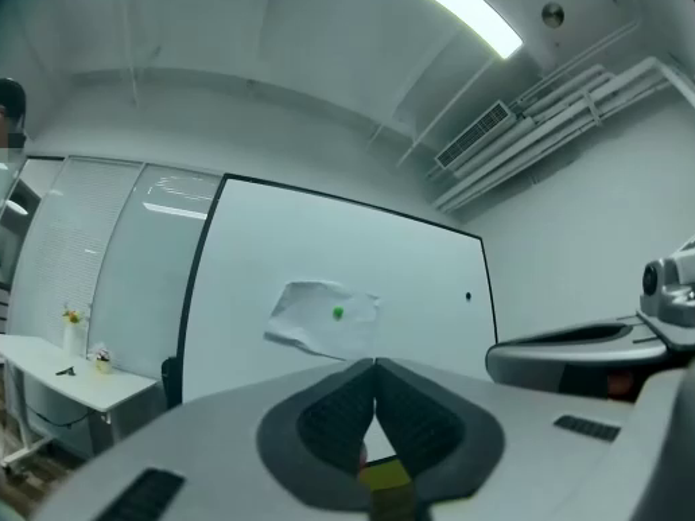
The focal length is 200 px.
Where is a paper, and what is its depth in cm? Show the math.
Location: (303, 321)
Edge pixels: (317, 353), (329, 281)
Apparent span = √((329 − 317)² + (353 − 281)²) = 73 px
True span ≈ 20.5 cm
Depth = focal length × true span / apparent span = 200 × 20.5 / 73 = 56.2 cm
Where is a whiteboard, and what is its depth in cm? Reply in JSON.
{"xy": [270, 237], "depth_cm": 55.1}
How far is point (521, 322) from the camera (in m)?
1.690
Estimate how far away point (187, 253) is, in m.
1.062
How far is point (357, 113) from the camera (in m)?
1.957
